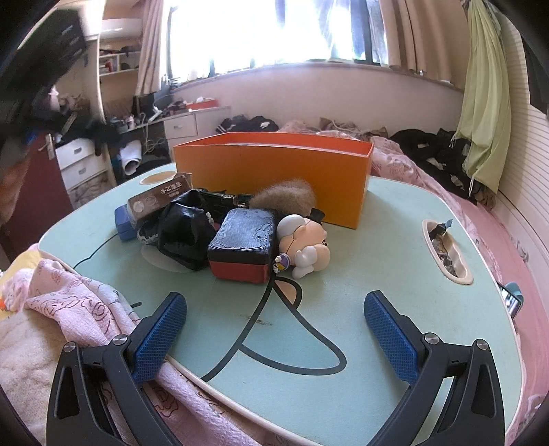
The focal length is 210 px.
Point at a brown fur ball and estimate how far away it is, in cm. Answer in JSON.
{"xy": [284, 195], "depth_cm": 15.3}
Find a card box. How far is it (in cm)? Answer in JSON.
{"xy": [159, 197], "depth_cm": 14.9}
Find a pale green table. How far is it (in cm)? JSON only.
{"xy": [394, 247], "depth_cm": 16.0}
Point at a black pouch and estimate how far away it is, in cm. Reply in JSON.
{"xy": [185, 230], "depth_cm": 13.9}
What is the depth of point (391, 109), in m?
1.038
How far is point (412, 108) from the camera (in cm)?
96.4
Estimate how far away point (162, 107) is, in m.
1.575
